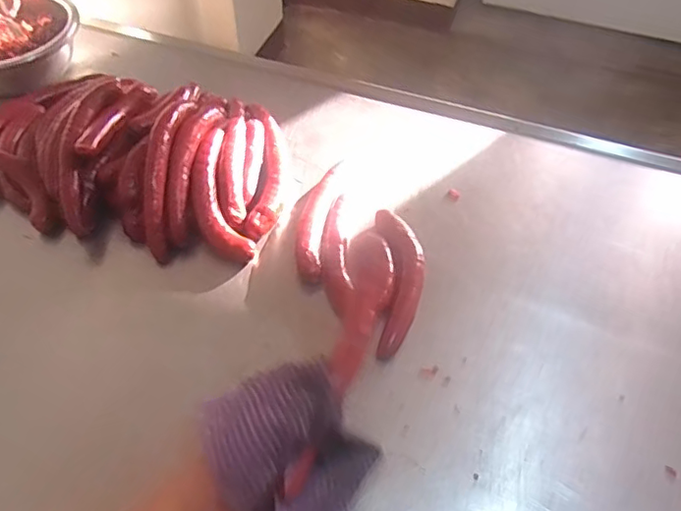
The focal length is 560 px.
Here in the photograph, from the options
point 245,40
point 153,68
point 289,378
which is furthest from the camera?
point 245,40

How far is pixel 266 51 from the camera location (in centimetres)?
251.7

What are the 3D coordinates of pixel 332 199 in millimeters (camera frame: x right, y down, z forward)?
(-13, -92, 936)

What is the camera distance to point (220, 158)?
94.7 centimetres

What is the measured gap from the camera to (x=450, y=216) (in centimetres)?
96.8

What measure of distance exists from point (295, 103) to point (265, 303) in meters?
0.966

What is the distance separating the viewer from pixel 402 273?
86.4 cm

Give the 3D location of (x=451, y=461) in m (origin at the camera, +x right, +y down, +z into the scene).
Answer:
(0.142, 0.263, 0.720)

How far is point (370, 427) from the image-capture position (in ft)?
2.426

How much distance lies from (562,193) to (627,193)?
4.60 inches

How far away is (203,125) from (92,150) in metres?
0.183

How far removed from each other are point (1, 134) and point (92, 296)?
0.352m

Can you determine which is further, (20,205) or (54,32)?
(54,32)

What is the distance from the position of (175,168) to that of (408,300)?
0.423 metres

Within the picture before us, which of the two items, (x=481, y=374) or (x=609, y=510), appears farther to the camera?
(x=481, y=374)

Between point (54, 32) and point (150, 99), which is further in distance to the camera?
point (54, 32)

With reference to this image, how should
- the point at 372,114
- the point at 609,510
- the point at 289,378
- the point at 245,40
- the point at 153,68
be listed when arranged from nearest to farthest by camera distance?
1. the point at 289,378
2. the point at 609,510
3. the point at 372,114
4. the point at 153,68
5. the point at 245,40

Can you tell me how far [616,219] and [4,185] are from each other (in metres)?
1.038

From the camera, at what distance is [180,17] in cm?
190.8

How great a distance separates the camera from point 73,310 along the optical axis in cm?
93.3

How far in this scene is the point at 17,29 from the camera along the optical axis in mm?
1137

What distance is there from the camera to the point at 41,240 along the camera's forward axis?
0.927 m

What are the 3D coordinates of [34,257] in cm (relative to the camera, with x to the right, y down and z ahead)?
(-50.8, 0.4, 93.6)
